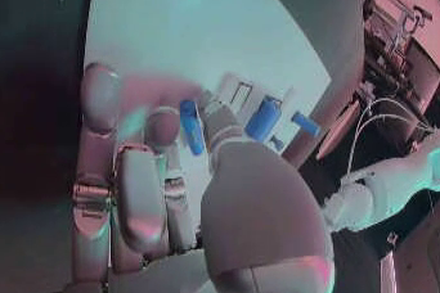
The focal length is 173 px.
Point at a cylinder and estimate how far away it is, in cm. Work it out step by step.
Location: (264, 115)
Endpoints: (255, 113), (276, 125)
Size in pixels = √((276 - 255)² + (125 - 113)²) = 24 px
Actual size ≈ 2.4 cm
Distance = focal length · actual size / size in pixels = 173 · 2.4 / 24 = 17.3 cm
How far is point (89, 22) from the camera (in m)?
0.069
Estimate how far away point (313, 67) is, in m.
0.210
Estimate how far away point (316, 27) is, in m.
0.160
